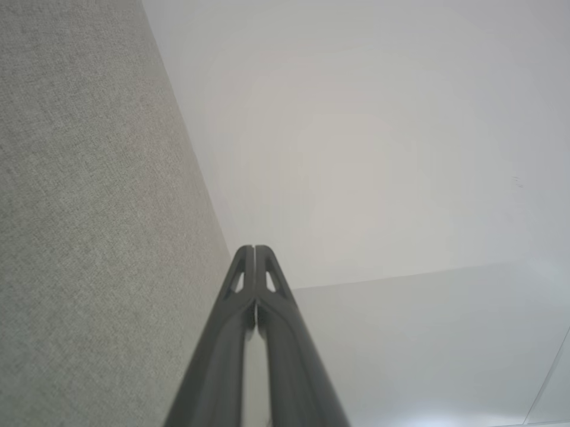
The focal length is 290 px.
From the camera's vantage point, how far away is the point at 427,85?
52.9cm

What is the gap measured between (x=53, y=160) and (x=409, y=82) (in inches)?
21.77

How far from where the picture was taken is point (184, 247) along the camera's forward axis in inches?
12.46

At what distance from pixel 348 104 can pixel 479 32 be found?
22.8cm

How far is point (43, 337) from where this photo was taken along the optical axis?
0.480 ft

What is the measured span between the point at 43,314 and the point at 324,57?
555 millimetres

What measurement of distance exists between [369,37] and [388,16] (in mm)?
41

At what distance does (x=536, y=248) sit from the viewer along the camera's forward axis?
2.250ft

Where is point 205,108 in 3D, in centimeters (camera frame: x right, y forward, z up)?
(-16.4, 58.8, 21.8)

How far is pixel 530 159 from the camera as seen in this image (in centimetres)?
58.1

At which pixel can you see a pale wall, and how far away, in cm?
(414,149), 59.6 cm

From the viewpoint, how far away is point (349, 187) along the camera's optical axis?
667mm

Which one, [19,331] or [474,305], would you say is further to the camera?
[474,305]

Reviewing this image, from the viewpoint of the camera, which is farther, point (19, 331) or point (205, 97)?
point (205, 97)

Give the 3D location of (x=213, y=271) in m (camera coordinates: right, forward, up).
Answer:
(-0.096, 0.390, -0.079)

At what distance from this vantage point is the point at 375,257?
75.7cm

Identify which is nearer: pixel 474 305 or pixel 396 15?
pixel 396 15

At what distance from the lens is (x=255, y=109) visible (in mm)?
588
